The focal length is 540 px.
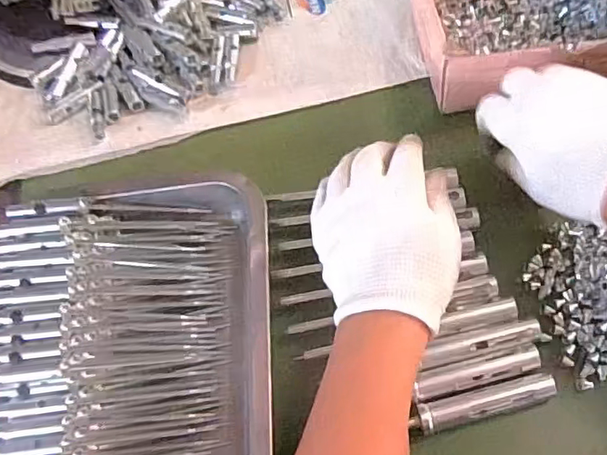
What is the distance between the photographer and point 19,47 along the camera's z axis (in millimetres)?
548

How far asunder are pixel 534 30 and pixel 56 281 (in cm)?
41.2

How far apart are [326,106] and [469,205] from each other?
0.512ft

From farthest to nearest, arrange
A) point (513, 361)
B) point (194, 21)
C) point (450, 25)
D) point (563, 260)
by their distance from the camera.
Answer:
point (194, 21) > point (450, 25) > point (563, 260) > point (513, 361)

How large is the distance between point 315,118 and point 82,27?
233 mm

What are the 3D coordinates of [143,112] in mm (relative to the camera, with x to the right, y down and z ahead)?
(-125, -90, 485)

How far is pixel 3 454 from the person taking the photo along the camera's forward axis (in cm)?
33.2

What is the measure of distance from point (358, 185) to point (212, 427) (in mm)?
178

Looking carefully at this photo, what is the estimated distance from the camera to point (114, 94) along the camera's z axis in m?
0.500

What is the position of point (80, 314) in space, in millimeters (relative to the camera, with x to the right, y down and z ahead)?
(-140, 58, 374)

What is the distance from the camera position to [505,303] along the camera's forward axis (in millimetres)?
340

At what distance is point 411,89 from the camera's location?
458 mm

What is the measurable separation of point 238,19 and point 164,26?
0.062 m

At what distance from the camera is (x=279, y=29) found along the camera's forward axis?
0.515 meters

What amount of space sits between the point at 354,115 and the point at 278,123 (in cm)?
6.2

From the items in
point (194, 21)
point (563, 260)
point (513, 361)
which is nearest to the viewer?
point (513, 361)

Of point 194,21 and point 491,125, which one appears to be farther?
point 194,21

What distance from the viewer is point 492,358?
324 mm

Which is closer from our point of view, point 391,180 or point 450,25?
point 391,180

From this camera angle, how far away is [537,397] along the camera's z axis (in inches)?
12.06

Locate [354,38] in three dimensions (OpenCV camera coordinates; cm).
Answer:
(4.9, -16.5, 50.1)

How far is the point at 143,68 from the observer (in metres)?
0.501
